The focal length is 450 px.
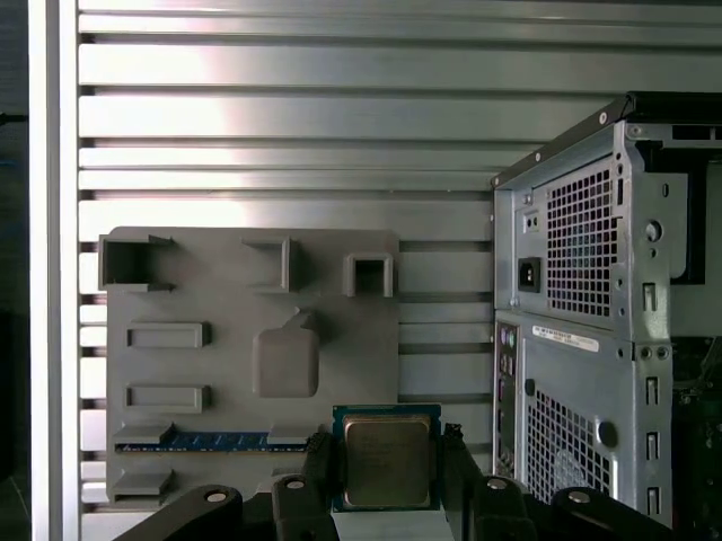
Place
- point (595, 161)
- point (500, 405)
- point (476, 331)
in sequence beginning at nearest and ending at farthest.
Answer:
1. point (595, 161)
2. point (500, 405)
3. point (476, 331)

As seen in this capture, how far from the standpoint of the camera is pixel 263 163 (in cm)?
34.3

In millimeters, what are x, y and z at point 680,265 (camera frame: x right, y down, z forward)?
(132, -5, 181)

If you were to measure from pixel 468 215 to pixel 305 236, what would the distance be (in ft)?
0.42

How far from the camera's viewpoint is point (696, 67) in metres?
0.36

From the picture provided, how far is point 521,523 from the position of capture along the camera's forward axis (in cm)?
9.4

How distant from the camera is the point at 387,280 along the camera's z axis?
302 mm

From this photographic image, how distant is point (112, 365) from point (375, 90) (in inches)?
11.39

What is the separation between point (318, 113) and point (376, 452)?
0.27 meters

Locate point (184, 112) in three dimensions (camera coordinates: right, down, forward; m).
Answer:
(-0.134, -0.126, 0.341)

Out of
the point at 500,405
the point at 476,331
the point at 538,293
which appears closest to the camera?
the point at 538,293

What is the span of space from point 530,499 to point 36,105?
411mm

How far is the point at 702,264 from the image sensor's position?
0.600ft

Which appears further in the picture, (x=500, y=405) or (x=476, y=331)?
(x=476, y=331)

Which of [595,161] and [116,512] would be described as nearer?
[595,161]

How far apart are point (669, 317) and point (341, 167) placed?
0.24 m

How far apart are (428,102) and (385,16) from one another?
0.07 m

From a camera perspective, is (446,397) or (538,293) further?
(446,397)

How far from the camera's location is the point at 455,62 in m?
0.35

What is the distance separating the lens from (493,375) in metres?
0.35

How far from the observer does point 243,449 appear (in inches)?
12.33

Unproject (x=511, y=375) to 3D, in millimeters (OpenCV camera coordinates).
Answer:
(105, 69, 308)

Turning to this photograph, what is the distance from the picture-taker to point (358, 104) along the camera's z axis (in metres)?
0.34
